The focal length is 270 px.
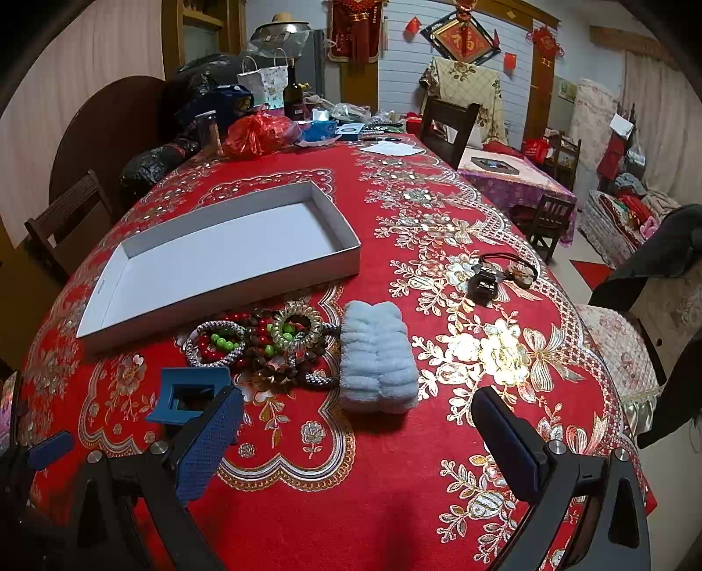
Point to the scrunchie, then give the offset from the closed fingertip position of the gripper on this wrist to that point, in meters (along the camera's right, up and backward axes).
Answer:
(380,356), offset (0.016, 0.009, -0.039)

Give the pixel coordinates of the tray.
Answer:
(228,281)

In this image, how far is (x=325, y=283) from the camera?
268mm

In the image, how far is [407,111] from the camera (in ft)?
7.164

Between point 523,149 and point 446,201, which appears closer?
point 446,201

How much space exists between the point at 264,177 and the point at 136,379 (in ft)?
1.574

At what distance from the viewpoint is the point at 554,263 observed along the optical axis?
1.545m

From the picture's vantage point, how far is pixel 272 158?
627 mm

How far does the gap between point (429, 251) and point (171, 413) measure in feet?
0.988

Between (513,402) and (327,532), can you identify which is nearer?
(327,532)

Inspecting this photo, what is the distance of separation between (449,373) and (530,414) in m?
0.077

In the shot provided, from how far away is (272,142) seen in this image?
645mm

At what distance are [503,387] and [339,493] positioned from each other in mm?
145

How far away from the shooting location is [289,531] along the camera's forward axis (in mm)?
121

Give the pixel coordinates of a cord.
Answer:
[496, 277]

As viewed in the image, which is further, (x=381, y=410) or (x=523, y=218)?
(x=523, y=218)

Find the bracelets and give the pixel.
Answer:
[246,341]

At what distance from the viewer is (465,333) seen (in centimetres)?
22.2

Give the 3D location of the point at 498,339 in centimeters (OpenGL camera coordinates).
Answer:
(13.0, -2.4, -21.6)

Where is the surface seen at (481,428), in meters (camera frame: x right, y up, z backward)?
(0.055, -0.050, -0.099)

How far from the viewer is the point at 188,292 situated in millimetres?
265
